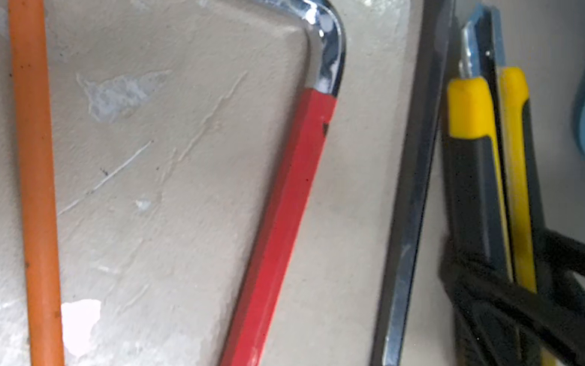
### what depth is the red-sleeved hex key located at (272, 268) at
Approx. 7.1 in

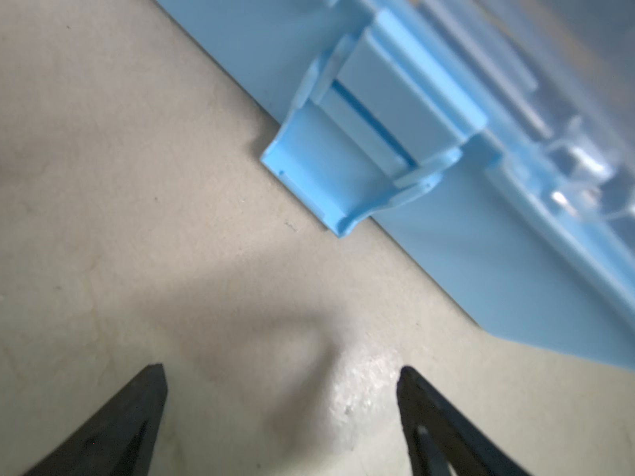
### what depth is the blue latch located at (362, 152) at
Approx. 3.5 in

